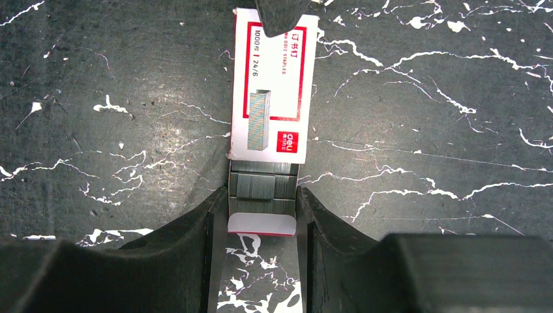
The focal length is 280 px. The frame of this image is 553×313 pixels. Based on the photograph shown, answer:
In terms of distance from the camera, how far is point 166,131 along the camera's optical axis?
14.5cm

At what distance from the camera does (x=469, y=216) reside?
0.169 m

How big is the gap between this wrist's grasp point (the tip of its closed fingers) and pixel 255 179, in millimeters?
14

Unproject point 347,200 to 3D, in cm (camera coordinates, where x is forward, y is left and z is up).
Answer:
(16.0, -4.0, -2.3)

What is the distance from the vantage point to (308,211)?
4.10 inches

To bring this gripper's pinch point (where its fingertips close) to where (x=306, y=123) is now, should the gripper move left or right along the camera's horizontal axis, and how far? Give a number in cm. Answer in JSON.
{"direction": "right", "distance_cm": 2.2}

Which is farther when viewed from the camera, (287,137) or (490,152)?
(490,152)

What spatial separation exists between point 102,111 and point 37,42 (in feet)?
0.136

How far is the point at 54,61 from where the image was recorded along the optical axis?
13.4 cm

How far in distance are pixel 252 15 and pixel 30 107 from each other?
11.7cm

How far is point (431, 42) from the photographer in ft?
0.490

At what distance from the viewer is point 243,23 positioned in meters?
0.125

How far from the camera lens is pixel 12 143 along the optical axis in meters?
0.139

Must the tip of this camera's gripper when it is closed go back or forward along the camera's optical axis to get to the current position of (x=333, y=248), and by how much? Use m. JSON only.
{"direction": "back", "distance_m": 0.084}

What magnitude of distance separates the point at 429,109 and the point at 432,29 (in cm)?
4.2

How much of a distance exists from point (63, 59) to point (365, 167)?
0.163 m

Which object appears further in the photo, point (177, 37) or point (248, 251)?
point (248, 251)

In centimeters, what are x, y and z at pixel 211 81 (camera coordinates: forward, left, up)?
(14.3, 3.3, 4.0)

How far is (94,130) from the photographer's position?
0.141 m

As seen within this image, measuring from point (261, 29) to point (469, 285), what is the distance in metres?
0.123

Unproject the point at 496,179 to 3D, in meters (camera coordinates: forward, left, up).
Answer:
(0.166, -0.131, -0.012)

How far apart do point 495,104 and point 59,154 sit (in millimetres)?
237

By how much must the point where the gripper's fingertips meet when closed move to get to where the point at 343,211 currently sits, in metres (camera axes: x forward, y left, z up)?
(0.012, -0.046, -0.012)

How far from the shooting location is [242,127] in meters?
0.133
